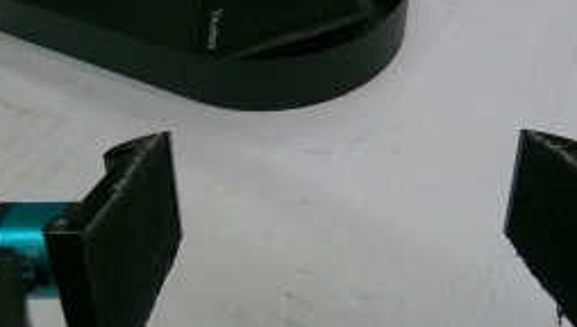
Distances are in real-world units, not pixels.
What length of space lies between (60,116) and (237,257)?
0.417 feet

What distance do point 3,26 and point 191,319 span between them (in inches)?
9.06

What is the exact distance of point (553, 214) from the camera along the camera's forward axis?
0.301ft

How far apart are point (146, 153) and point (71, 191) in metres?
0.134

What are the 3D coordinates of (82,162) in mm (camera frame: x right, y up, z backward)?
(-93, 0, -227)

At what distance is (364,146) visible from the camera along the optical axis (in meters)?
0.222

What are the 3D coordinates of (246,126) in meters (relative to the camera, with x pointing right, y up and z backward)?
(-0.020, 0.017, -0.236)

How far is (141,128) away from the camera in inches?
9.43

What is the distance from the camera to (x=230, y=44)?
10.05 inches

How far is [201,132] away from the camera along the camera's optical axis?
0.235 metres

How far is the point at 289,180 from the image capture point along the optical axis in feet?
0.692

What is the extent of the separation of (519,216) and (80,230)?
8.7 cm

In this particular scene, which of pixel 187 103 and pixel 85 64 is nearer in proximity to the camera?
pixel 187 103

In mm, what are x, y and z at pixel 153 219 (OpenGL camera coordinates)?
(-27, -11, -99)

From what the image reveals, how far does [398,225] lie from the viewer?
0.191m

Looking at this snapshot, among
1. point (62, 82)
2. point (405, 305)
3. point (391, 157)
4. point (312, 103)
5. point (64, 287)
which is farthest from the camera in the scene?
point (62, 82)

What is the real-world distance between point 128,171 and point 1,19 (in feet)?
0.853

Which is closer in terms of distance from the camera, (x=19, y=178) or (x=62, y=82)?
(x=19, y=178)

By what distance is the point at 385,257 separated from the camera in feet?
0.597

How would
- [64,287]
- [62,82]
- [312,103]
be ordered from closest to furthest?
1. [64,287]
2. [312,103]
3. [62,82]

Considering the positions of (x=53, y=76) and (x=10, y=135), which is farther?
(x=53, y=76)

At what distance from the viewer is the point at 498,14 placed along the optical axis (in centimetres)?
28.5

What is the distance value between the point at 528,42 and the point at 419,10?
6.4 cm
